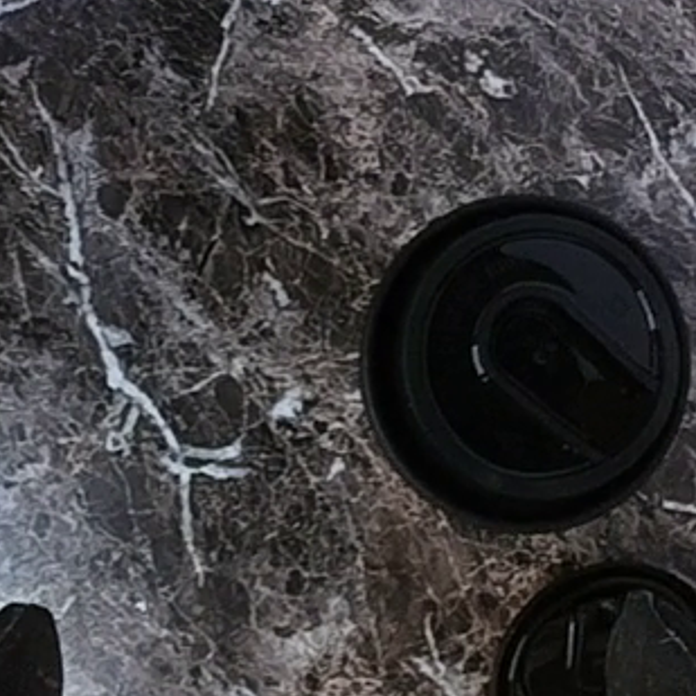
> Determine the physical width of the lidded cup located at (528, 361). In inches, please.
3.2 inches.
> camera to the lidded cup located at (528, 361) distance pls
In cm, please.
18.1 centimeters.
